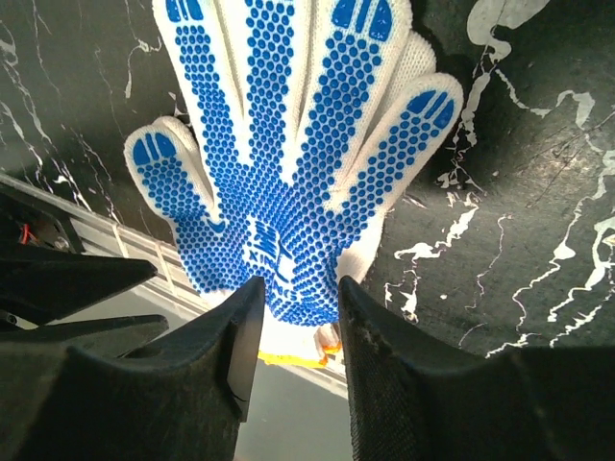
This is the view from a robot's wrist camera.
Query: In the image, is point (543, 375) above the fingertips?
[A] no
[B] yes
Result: A
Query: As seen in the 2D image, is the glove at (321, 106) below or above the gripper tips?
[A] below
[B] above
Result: B
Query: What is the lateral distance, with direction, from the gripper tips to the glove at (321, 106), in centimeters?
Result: Right by 0.7 centimetres.
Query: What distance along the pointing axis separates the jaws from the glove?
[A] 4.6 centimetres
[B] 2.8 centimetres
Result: A
